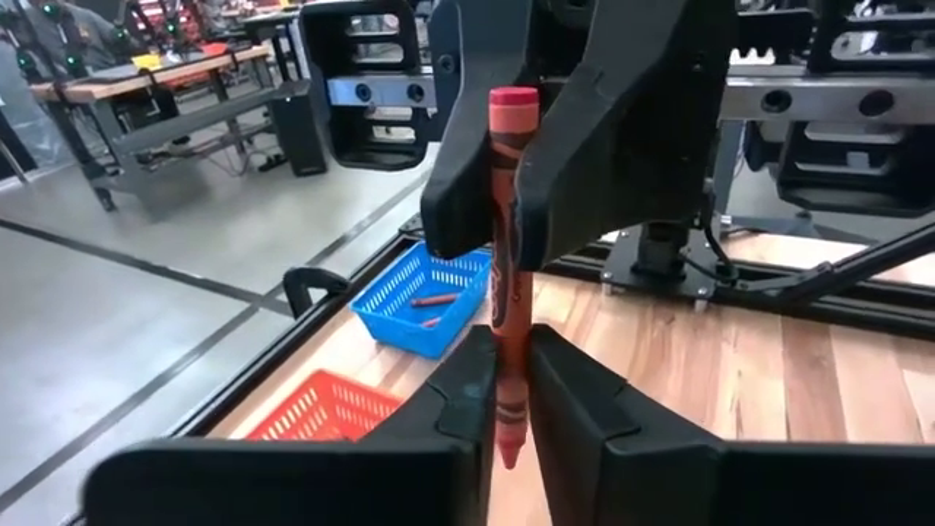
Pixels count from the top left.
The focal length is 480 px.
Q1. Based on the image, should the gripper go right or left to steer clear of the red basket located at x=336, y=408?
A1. right

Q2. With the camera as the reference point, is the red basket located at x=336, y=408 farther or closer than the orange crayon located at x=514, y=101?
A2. farther

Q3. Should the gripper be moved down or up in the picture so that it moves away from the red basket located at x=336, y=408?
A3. up

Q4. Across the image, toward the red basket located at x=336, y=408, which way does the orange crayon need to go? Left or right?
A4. left

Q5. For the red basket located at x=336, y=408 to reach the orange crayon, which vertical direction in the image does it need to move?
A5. up

